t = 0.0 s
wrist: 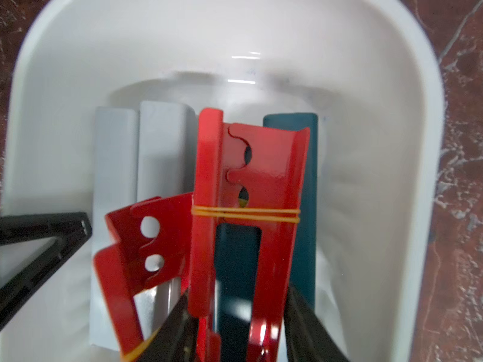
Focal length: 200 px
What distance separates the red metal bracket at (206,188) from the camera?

Roughly 7.3 cm.

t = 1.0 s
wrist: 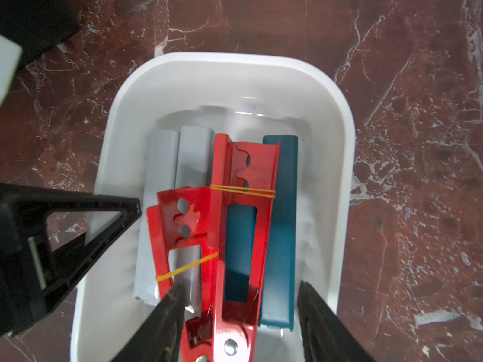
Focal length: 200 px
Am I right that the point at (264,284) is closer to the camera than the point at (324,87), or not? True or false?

False.

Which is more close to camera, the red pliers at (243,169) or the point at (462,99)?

The red pliers at (243,169).

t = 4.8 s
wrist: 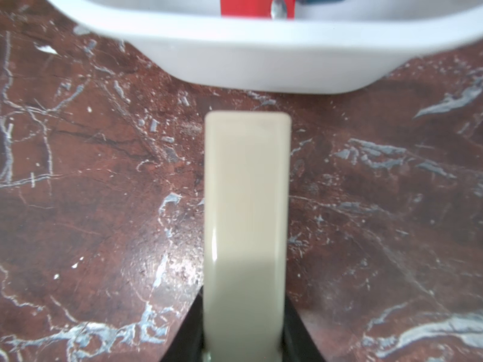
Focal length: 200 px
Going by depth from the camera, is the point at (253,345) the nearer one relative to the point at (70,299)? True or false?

True.

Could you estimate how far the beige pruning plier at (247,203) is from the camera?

Roughly 6.3 cm.

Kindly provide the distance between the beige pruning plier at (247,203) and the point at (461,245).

Roughly 12.5 cm.

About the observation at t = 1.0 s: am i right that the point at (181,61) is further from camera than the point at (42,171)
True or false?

False.

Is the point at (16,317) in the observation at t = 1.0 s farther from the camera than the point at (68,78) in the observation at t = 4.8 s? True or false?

False.

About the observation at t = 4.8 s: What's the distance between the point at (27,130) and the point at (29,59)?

Roughly 4.4 cm.

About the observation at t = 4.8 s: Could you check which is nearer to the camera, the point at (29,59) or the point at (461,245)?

The point at (461,245).

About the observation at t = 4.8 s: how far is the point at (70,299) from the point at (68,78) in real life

Roughly 13.3 cm.

